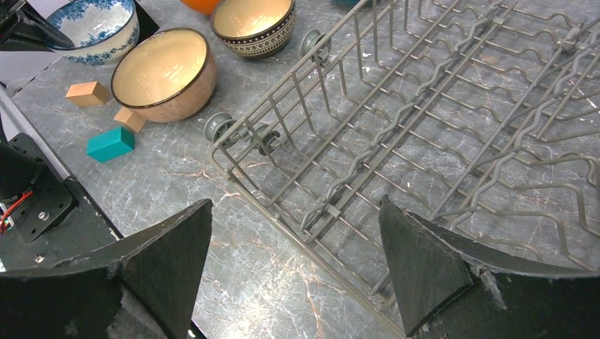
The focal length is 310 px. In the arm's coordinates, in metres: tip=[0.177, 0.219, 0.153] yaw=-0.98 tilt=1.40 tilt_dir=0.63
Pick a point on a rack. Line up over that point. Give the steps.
Rack: at (431, 109)
Going straight down, the gripper lands at: (335, 265)
Offset right in the picture ≈ 0.112 m
Offset up in the picture ≈ 0.155 m
Picture right, in the arm's axes = (cos(yaw), sin(yaw)) = (cos(-0.98), sin(-0.98)) = (0.557, -0.830)
Picture up, in the arm's axes = (-sin(yaw), cos(yaw)) = (0.830, 0.557)
Move = offset right × picture right + offset up × picture up = 0.112 × (0.557, -0.830) + 0.155 × (0.830, 0.557) = (0.191, -0.007) m
Goal = tip + move = (0.177, 0.219) + (0.191, -0.007) = (0.368, 0.212) m
Length of the move = √(0.191² + (-0.007)²) = 0.191 m
Lined up before the move (within 0.02 m)? 0.191 ≥ 0.02, so no
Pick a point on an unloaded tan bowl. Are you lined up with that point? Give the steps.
Unloaded tan bowl: at (163, 81)
Going straight down, the gripper lands at: (335, 265)
Offset right in the picture ≈ -0.213 m
Offset up in the picture ≈ 0.245 m
Picture right, in the arm's axes = (cos(yaw), sin(yaw)) = (cos(-0.98), sin(-0.98)) = (0.557, -0.830)
Picture up, in the arm's axes = (-sin(yaw), cos(yaw)) = (0.830, 0.557)
Move = offset right × picture right + offset up × picture up = -0.213 × (0.557, -0.830) + 0.245 × (0.830, 0.557) = (0.085, 0.313) m
Goal = tip + move = (0.177, 0.219) + (0.085, 0.313) = (0.262, 0.532) m
Length of the move = √(0.085² + 0.313²) = 0.324 m
Lined up (within 0.02 m)? 0.324 ≥ 0.02, so no
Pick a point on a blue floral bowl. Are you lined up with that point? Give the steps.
Blue floral bowl: at (98, 22)
Going straight down, the gripper lands at: (335, 265)
Offset right in the picture ≈ -0.301 m
Offset up in the picture ≈ 0.327 m
Picture right, in the arm's axes = (cos(yaw), sin(yaw)) = (cos(-0.98), sin(-0.98)) = (0.557, -0.830)
Picture up, in the arm's axes = (-sin(yaw), cos(yaw)) = (0.830, 0.557)
Move = offset right × picture right + offset up × picture up = -0.301 × (0.557, -0.830) + 0.327 × (0.830, 0.557) = (0.104, 0.432) m
Goal = tip + move = (0.177, 0.219) + (0.104, 0.432) = (0.281, 0.651) m
Length of the move = √(0.104² + 0.432²) = 0.444 m
Lined up (within 0.02 m)? 0.444 ≥ 0.02, so no
